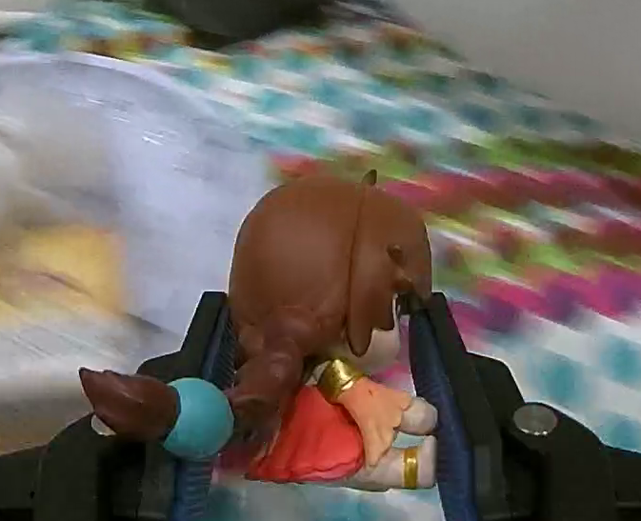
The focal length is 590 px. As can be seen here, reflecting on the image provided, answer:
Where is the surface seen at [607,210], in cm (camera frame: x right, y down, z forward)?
(14.9, -2.2, 27.8)

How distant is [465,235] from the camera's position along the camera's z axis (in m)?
0.26

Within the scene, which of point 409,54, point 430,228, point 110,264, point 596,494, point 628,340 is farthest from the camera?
point 409,54

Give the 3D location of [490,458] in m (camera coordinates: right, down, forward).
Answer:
(0.023, 0.028, 0.075)

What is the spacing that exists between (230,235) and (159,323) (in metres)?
0.05

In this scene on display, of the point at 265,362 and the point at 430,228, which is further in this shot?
the point at 430,228

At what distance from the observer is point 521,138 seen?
1.018ft

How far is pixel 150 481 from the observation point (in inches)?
2.91

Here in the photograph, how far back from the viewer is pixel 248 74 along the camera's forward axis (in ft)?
1.05

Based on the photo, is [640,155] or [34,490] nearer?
[34,490]

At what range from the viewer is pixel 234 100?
0.30m

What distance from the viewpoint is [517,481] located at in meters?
0.07

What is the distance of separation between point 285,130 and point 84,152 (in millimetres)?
113

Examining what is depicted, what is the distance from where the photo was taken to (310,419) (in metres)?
0.10

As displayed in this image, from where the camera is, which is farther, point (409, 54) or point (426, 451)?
point (409, 54)

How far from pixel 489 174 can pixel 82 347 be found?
0.22 m

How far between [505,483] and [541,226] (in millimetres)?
216

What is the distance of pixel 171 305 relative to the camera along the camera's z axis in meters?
0.22

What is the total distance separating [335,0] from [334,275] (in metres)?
0.32

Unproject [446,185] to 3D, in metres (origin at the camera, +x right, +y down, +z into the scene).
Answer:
(0.062, -0.036, 0.281)

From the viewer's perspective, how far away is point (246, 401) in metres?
0.09

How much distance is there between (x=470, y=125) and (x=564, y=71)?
0.08 m

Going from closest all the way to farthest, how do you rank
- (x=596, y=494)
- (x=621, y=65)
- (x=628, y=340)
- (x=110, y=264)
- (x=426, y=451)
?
(x=596, y=494), (x=426, y=451), (x=110, y=264), (x=628, y=340), (x=621, y=65)
